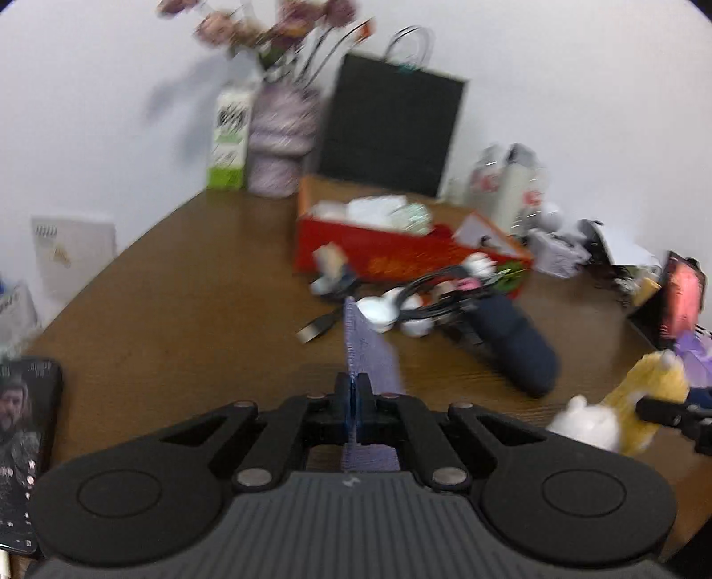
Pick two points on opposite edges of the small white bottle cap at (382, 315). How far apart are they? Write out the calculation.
Actual span ≈ 4.0 cm
Edge pixels: (367, 297), (392, 327)
Span in the image = √((392 - 367)² + (327 - 297)²) = 39 px
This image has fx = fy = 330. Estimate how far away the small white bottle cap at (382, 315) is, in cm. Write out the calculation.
Distance = focal length · actual span / span in the image = 330 · 4.0 / 39 = 33.8 cm
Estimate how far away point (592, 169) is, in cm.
69.5
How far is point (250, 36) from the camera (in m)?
0.444
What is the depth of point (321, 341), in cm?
29.3
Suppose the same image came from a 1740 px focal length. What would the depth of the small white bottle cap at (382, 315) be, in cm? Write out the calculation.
Distance = focal length · actual span / span in the image = 1740 · 4.0 / 39 = 178.5 cm
